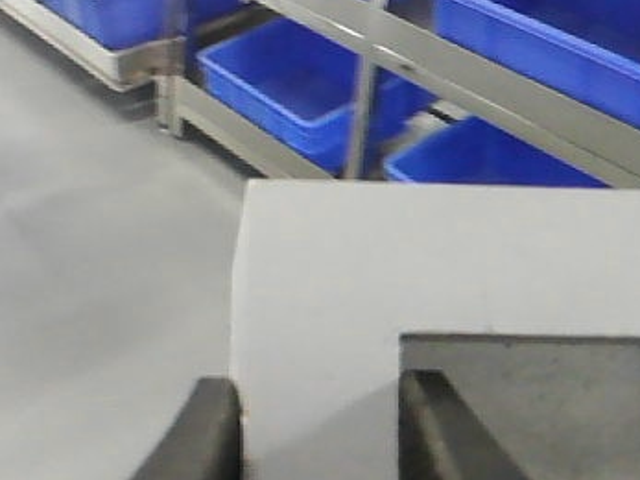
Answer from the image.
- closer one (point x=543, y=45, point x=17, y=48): point x=543, y=45
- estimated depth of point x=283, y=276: 0.12 m
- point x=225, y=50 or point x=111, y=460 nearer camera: point x=111, y=460
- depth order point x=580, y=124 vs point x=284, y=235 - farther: point x=580, y=124
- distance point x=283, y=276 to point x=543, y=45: 1.37 m
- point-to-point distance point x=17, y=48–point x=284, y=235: 2.76 m
